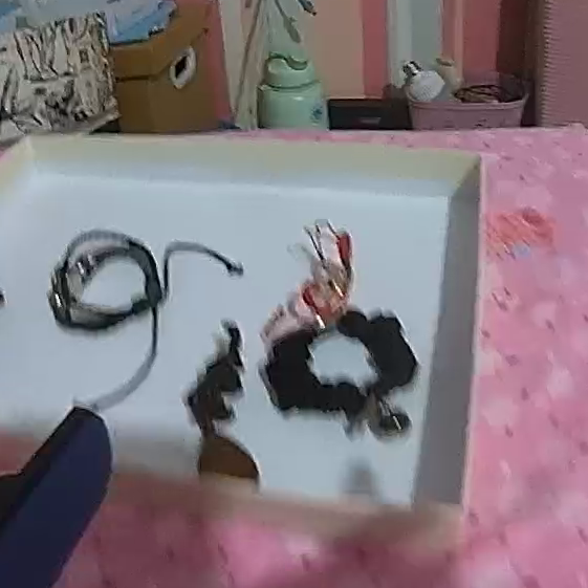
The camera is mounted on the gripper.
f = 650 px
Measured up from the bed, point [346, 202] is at 0.0 cm.
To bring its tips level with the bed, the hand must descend 11.6 cm.
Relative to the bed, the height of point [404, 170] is 1.5 cm.
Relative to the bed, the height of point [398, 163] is 1.9 cm.
